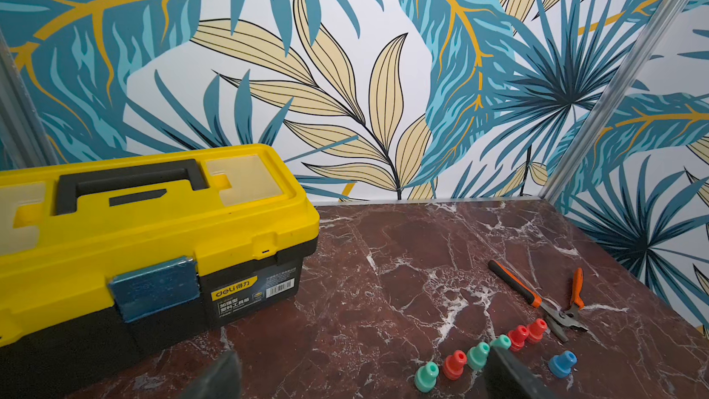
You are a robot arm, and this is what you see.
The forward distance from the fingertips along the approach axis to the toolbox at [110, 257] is fourteen centimetres.
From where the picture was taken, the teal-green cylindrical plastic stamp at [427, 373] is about thirty-seven centimetres away.
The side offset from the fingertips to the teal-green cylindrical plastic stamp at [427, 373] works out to eight centimetres right.
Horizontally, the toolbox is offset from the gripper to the left.
